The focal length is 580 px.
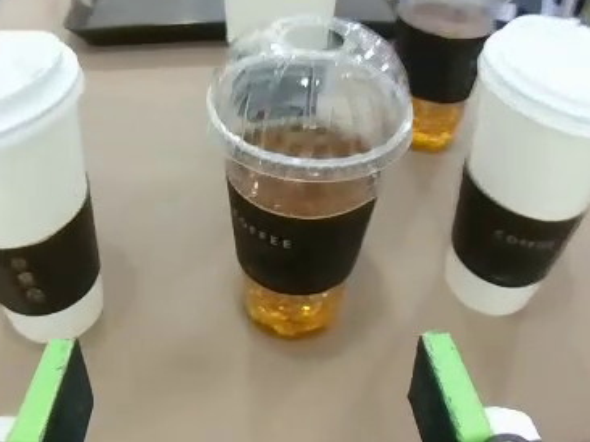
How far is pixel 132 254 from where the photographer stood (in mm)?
373

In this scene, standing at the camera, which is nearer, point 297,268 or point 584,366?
point 297,268

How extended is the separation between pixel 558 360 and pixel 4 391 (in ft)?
1.074

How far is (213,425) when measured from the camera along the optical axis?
293 millimetres

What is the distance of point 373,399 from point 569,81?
0.192m

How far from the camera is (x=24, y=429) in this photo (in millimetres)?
96

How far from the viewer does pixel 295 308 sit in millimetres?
307

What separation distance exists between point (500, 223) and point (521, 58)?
9.0cm

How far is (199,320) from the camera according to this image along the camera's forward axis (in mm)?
339

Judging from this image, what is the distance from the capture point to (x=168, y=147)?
1.488ft

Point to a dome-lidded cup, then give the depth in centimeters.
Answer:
(307, 181), 23.0 centimeters

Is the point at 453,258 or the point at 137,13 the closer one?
the point at 453,258

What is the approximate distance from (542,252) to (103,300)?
260mm

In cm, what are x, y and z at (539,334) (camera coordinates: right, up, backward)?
(15.4, -7.3, -34.4)

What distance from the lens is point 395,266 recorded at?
379 millimetres

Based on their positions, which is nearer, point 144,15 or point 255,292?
point 255,292

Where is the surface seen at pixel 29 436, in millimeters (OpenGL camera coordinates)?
(-48, -40, -94)

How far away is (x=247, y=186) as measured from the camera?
0.247m
